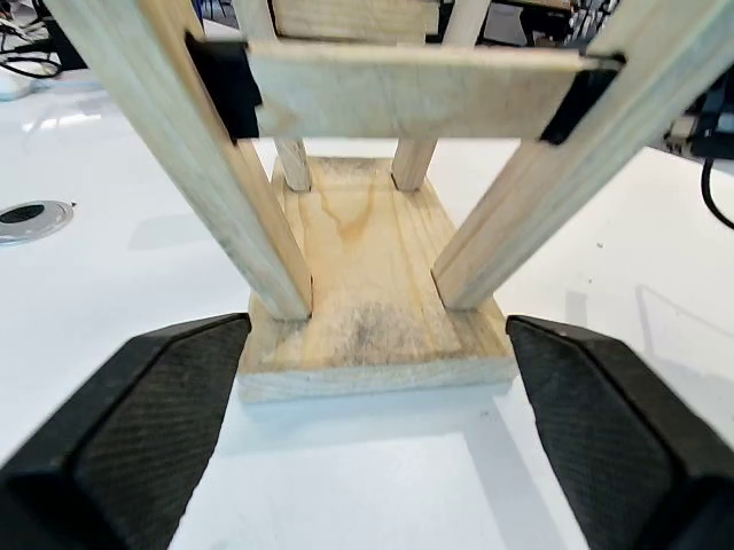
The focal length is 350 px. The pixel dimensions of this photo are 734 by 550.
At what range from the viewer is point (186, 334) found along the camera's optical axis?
0.237 feet

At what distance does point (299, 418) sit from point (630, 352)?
12.6 cm

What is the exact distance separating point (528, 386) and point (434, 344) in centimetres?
7.0

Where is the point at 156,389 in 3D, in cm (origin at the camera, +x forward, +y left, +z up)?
(6.1, 3.8, -1.6)

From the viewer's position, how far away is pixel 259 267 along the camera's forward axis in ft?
0.413

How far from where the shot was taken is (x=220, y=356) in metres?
0.084

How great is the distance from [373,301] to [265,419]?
75mm

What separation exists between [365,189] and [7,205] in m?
0.288

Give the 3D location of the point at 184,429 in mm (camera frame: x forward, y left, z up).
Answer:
(67, 37, -25)

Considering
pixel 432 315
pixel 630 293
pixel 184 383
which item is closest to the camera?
pixel 184 383

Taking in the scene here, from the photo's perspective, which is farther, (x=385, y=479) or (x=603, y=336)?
(x=385, y=479)

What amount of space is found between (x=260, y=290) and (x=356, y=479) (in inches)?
3.27

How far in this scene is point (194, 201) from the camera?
0.095 metres

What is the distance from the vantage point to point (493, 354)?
156 mm

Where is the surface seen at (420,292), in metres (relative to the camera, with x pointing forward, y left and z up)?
(0.188, -0.025, 0.003)

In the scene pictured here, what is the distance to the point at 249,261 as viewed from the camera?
0.121 metres

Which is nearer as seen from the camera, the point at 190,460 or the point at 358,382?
the point at 190,460

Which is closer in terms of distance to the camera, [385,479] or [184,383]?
[184,383]

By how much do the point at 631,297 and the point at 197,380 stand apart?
0.923 ft

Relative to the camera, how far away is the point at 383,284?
0.191 meters

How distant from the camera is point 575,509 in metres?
0.068

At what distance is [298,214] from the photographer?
24.4 centimetres

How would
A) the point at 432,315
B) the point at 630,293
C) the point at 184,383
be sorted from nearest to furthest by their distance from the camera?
the point at 184,383 → the point at 432,315 → the point at 630,293
